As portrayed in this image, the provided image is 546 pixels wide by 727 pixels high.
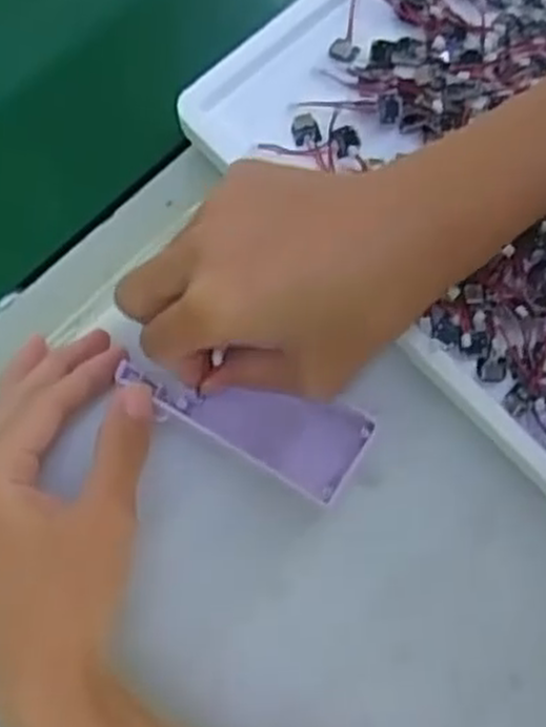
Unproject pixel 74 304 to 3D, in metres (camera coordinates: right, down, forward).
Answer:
(-0.091, -0.026, 0.395)

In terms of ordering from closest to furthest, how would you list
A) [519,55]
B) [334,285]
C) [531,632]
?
1. [334,285]
2. [531,632]
3. [519,55]

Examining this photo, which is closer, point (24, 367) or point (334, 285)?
point (334, 285)

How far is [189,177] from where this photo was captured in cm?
41.3

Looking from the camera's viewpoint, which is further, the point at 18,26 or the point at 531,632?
the point at 18,26

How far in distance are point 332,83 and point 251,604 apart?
0.789 ft

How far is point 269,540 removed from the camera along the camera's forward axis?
13.92 inches

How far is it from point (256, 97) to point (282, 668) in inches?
10.01

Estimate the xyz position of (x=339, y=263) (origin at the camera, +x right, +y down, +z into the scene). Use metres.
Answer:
(0.024, -0.034, 0.287)

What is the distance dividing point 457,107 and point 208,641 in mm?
261

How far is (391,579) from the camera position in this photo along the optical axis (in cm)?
34.8

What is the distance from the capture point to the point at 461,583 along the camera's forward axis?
1.133 feet

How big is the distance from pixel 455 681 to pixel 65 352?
213 millimetres

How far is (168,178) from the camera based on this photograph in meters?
0.410

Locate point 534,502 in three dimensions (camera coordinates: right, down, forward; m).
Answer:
(0.115, 0.061, 0.350)

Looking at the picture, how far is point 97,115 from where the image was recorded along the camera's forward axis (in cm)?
45.9

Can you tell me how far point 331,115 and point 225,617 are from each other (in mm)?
229

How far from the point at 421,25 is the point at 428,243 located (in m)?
0.156

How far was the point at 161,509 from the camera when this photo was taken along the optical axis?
357mm

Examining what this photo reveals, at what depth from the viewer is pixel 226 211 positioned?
0.979 ft

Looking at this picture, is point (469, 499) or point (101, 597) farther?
point (469, 499)

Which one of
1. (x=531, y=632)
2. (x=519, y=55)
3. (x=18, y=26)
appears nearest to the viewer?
(x=531, y=632)

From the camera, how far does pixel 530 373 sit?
0.343 metres
